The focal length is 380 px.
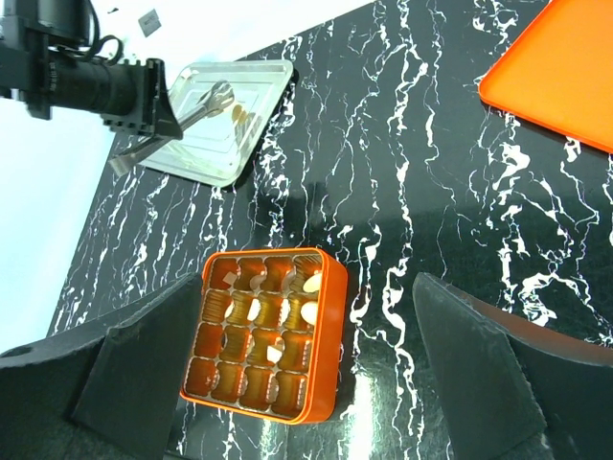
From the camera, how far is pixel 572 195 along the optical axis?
0.365 meters

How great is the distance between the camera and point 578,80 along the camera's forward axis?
0.400 metres

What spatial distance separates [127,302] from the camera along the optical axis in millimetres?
648

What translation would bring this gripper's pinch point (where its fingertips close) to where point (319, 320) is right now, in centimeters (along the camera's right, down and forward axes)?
(1.1, 7.1, 24.3)

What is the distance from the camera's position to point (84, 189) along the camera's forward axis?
879 mm

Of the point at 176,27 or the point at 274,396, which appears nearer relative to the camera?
the point at 274,396

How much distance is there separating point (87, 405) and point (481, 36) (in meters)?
0.574

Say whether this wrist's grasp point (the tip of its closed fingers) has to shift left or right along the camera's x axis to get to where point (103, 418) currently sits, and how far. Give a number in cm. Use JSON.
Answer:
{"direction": "left", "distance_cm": 4.3}

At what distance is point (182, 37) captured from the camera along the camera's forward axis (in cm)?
77.2

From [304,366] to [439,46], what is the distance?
461 millimetres

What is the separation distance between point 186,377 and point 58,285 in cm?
50.9

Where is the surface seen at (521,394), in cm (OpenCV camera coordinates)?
(4.2, 3.2, 7.4)

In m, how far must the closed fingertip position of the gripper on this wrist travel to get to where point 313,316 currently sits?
0.294

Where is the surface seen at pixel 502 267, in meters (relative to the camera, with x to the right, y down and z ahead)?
(0.192, 0.034, 0.372)

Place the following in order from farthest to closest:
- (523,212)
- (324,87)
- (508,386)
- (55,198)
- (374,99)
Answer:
1. (55,198)
2. (324,87)
3. (374,99)
4. (523,212)
5. (508,386)

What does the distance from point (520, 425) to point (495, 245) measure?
343mm

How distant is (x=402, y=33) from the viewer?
56.0cm

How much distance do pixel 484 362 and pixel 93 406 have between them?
3.44 inches

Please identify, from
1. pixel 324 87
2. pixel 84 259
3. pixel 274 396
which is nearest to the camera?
pixel 274 396

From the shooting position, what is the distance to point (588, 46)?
40.8 cm

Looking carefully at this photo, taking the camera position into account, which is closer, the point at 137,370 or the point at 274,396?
the point at 137,370

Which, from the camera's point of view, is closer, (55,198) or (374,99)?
(374,99)

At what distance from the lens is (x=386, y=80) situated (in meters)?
0.541

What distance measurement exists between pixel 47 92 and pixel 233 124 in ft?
1.119

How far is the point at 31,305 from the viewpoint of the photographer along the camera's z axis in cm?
77.4

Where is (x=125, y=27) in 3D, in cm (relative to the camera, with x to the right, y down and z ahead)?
(-22.0, -24.7, 44.3)

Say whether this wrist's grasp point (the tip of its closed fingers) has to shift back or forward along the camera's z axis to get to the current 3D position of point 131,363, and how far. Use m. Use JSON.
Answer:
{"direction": "back", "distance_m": 0.057}
